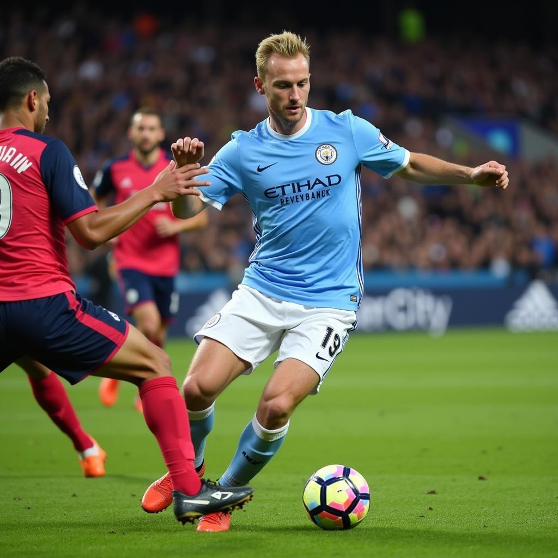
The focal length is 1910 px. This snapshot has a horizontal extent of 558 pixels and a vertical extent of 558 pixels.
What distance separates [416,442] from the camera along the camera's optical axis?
16344 millimetres

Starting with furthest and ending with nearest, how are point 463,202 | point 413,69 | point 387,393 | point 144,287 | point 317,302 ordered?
point 413,69, point 463,202, point 387,393, point 144,287, point 317,302

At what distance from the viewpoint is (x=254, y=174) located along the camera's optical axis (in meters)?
10.8

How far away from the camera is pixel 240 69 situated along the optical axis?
55344 mm

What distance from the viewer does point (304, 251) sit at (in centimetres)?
1073

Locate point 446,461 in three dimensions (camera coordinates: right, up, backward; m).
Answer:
(1.25, -1.37, -14.34)

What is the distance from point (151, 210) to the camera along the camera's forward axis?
1981 centimetres

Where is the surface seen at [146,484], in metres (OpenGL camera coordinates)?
(-0.88, -1.37, -12.78)

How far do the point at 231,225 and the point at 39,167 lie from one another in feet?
116

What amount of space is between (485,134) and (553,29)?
36.9ft

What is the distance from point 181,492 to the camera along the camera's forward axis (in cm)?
934

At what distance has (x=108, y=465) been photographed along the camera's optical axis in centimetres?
1446

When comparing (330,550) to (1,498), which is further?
(1,498)

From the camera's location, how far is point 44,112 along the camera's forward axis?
31.0 feet

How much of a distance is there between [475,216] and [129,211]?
43966 mm

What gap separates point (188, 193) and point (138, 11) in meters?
55.8

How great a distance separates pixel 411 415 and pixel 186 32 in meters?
37.1

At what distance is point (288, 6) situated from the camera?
226 feet

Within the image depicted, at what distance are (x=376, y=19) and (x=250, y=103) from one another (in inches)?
819

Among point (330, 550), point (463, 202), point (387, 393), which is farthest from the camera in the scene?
point (463, 202)

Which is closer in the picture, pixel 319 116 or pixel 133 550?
pixel 133 550

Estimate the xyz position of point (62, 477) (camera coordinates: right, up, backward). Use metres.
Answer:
(-1.53, -1.40, -13.51)

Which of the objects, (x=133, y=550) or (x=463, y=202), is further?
(x=463, y=202)
